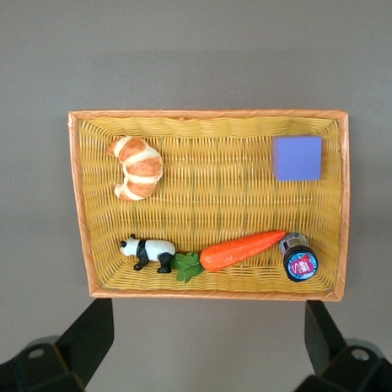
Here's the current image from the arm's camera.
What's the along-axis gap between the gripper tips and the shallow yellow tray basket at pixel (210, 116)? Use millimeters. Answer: 304 millimeters
